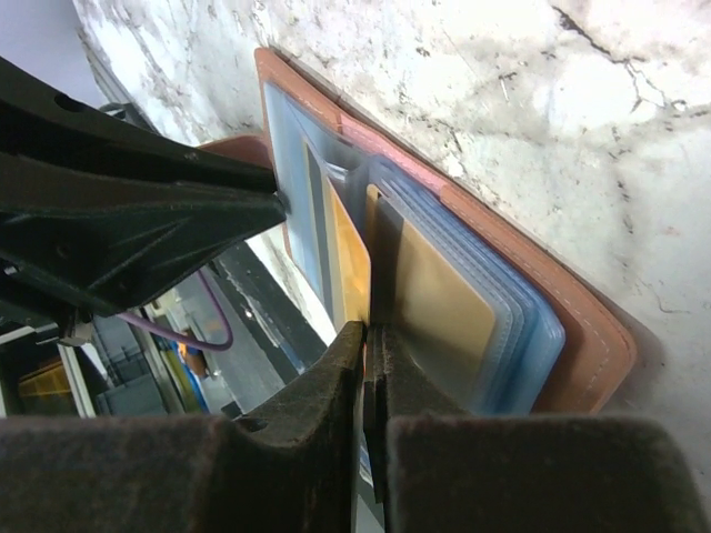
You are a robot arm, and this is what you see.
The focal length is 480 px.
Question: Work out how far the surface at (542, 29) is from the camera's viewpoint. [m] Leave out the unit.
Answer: 0.082

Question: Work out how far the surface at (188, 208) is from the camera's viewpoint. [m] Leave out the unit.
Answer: 0.184

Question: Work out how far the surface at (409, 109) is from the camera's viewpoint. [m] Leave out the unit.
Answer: 0.122

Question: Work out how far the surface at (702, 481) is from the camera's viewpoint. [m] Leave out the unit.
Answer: 0.088

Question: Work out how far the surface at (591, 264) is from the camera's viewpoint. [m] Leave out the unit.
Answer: 0.092

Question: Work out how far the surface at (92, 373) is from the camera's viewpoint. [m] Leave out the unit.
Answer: 2.401

